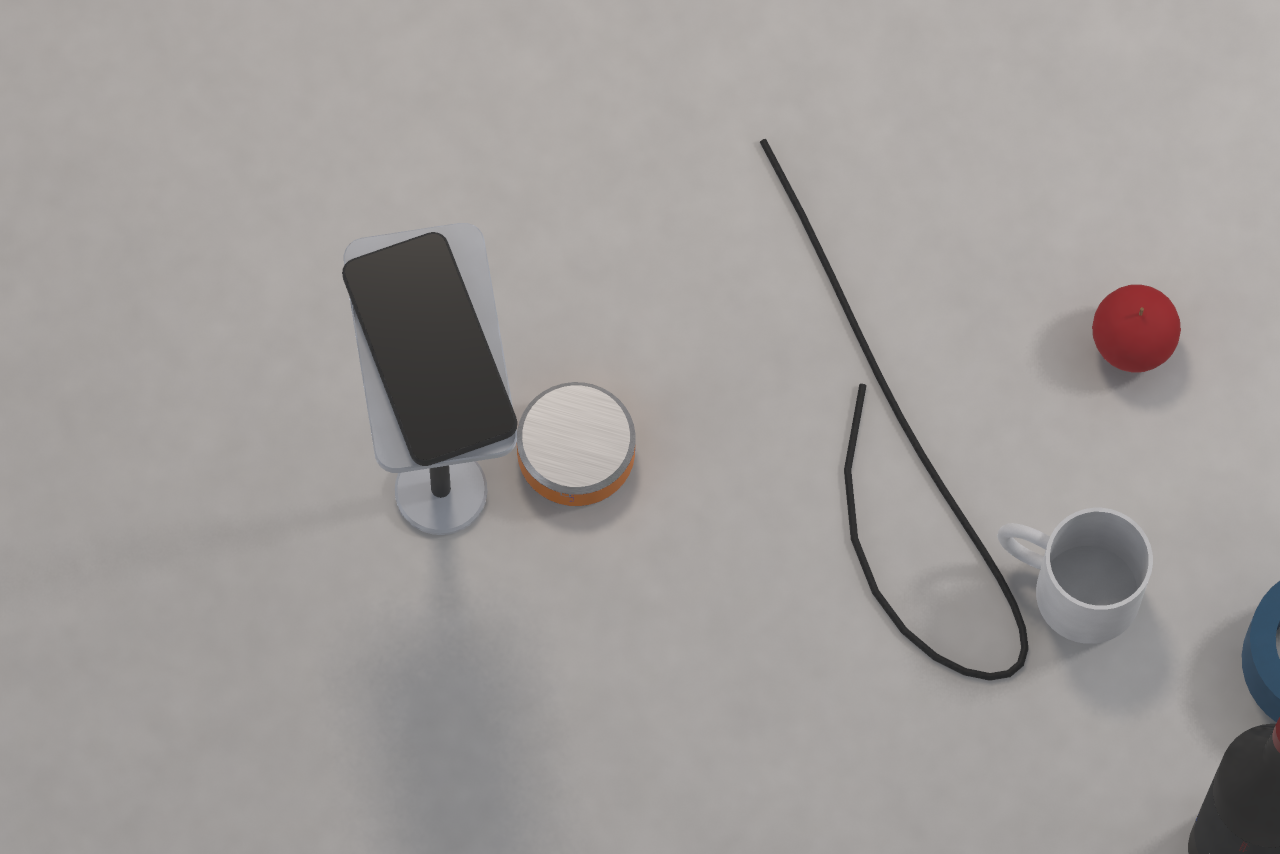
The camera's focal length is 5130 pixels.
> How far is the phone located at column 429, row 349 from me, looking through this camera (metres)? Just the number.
3.4
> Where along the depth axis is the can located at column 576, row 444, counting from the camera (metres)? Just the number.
3.7
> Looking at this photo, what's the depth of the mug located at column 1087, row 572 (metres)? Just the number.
3.7
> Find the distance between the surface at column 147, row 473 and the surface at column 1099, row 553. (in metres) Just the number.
0.7
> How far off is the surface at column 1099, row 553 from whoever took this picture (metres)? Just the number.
3.7
